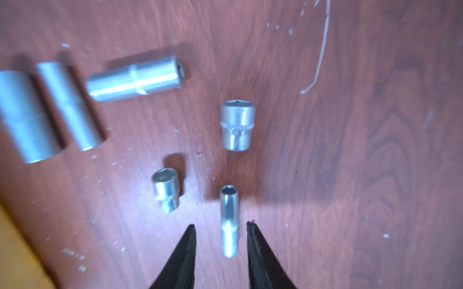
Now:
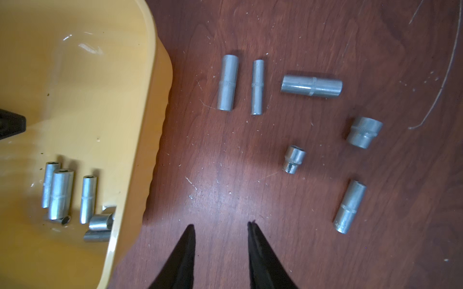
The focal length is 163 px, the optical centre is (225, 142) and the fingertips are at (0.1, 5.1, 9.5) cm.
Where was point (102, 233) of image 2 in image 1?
out of view
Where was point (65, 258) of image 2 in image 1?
out of view
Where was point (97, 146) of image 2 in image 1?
out of view
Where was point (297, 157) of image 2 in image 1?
[162, 192]
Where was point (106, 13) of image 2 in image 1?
out of view
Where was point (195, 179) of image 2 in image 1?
[75, 247]
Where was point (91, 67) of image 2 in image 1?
out of view
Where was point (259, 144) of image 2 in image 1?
[124, 180]
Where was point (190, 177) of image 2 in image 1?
[69, 247]
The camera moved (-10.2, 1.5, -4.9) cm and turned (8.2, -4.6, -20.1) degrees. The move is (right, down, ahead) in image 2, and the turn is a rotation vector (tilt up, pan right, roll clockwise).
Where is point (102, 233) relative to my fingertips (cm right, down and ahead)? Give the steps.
Match in image 1: out of view, so can't triangulate
Estimated depth ≈ 18.5 cm
Right of the camera ≈ -14.0 cm
Down from the camera ≈ 9.7 cm
Offset = (right, down, depth) - fingertips = (-14.0, 9.7, 18.5) - (0.1, 5.1, 9.5) = (-14.1, 4.6, 9.0) cm
Is that point where the fingertips would close? no
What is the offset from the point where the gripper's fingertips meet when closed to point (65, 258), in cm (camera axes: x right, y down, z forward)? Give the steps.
Match in image 1: out of view, so can't triangulate
Estimated depth ≈ 16.7 cm
Right of the camera ≈ -16.5 cm
Down from the camera ≈ 11.2 cm
Offset = (right, down, depth) - fingertips = (-16.5, 11.2, 16.7) - (0.1, 5.1, 9.5) = (-16.6, 6.1, 7.2) cm
Is that point where the fingertips would close? no
